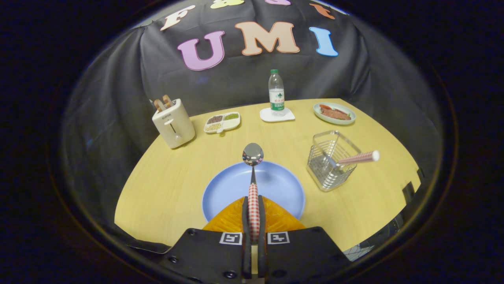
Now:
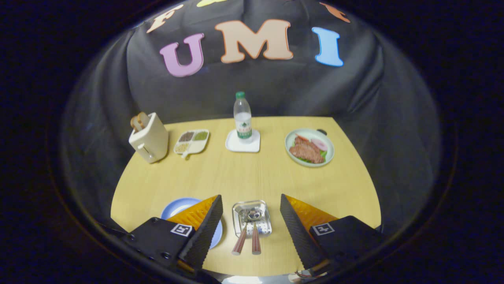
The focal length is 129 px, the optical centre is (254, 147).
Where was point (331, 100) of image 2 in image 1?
[336, 84]
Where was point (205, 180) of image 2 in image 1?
hidden
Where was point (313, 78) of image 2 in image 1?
[318, 67]
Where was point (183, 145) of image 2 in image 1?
[214, 125]
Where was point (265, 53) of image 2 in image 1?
[278, 48]
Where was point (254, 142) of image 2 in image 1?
[288, 113]
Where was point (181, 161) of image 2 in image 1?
[215, 138]
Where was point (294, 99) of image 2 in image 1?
[306, 84]
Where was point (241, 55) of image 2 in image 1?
[259, 49]
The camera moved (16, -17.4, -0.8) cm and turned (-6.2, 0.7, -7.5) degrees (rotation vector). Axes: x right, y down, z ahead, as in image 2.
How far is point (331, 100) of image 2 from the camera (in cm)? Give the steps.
Match in image 1: (336, 84)
Lens distortion: too large to triangulate
Depth ≈ 60.2 cm
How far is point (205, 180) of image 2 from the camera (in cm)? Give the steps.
Match in image 1: hidden, so can't triangulate
Depth ≈ 41.1 cm
